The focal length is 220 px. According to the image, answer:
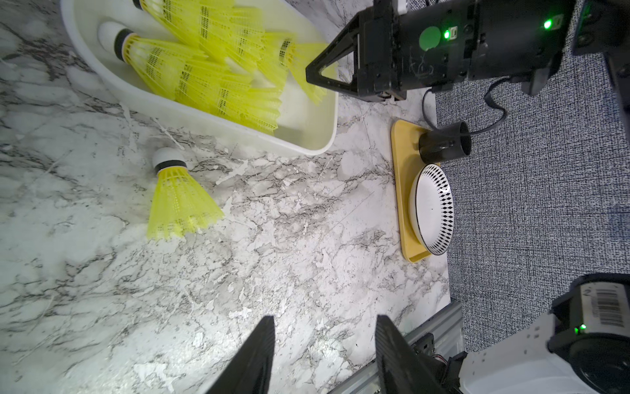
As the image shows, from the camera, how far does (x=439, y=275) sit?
1.966 feet

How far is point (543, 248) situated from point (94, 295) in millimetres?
827

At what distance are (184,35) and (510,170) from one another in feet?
2.48

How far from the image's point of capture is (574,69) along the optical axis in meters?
0.51

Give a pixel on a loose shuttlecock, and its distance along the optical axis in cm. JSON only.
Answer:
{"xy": [178, 201], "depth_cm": 19.9}

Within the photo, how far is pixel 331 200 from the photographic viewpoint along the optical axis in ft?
1.20

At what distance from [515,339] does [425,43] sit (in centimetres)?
34.9

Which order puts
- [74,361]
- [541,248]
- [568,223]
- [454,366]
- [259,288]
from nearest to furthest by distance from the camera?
[74,361] → [259,288] → [454,366] → [568,223] → [541,248]

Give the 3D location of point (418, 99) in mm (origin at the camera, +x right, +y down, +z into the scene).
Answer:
(268, -260, 601)

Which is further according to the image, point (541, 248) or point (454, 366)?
point (541, 248)

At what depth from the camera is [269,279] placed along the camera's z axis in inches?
11.28

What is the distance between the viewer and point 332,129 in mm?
293

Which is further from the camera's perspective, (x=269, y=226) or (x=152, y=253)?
(x=269, y=226)

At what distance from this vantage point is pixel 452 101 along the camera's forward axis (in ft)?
2.31

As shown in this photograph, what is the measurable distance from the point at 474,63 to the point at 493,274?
0.66 meters

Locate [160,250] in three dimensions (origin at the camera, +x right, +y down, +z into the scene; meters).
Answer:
(-0.158, 0.046, 0.216)

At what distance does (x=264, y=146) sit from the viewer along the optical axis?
0.869 ft

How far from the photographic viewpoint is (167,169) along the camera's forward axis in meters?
0.20
